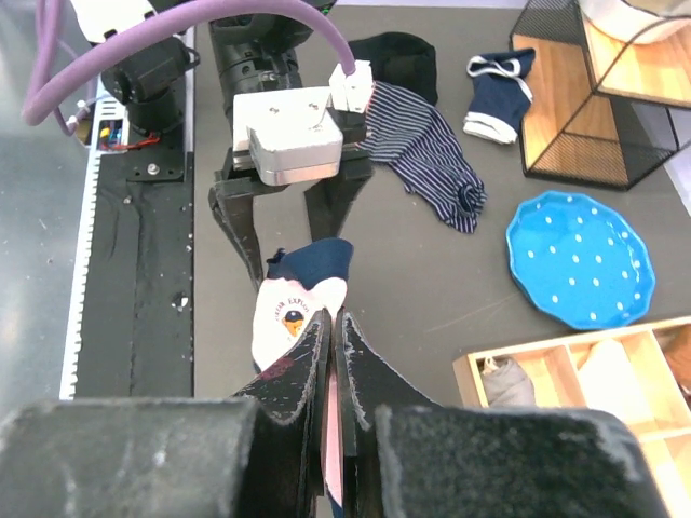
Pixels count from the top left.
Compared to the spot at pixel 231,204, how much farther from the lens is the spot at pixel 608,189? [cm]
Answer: 35.7 centimetres
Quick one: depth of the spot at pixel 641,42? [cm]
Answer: 49.3 centimetres
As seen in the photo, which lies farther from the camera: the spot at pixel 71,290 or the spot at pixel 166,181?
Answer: The spot at pixel 166,181
